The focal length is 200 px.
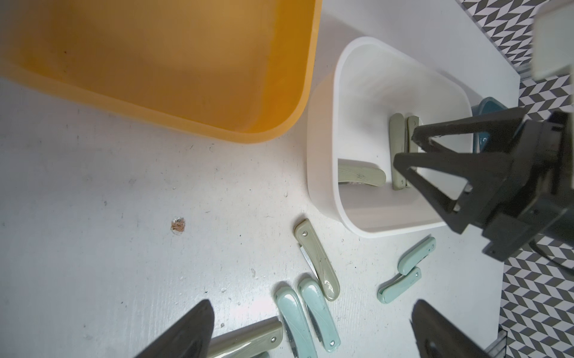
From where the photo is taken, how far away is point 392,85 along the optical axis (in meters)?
0.252

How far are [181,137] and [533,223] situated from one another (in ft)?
0.823

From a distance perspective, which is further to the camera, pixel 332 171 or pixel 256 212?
pixel 256 212

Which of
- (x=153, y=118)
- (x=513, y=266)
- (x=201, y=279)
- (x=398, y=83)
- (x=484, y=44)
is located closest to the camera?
(x=153, y=118)

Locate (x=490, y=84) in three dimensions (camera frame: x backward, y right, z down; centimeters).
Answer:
(-46.9, 43.1, -23.9)

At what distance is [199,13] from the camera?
0.161 m

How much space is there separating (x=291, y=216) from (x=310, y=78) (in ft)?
0.416

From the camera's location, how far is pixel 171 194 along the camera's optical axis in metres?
0.162

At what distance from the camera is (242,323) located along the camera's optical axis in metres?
0.196

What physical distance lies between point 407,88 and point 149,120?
280 millimetres

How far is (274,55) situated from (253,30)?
26 millimetres

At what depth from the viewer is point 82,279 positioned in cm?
13.8

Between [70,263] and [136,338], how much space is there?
7.0cm

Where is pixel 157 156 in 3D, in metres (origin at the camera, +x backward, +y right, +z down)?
(-0.156, -0.114, -0.026)

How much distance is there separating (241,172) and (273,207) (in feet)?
0.151

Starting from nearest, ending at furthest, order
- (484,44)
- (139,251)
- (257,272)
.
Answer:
(139,251)
(257,272)
(484,44)

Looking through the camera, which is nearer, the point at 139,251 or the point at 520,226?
the point at 520,226

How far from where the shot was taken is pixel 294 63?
160mm

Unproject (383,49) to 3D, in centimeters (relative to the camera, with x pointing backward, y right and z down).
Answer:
(-19.0, 7.4, -12.7)

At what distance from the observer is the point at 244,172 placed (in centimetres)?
19.1

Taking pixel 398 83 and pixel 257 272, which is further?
pixel 398 83

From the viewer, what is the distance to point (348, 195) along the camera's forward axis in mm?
258

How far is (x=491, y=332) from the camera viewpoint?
55.4 cm
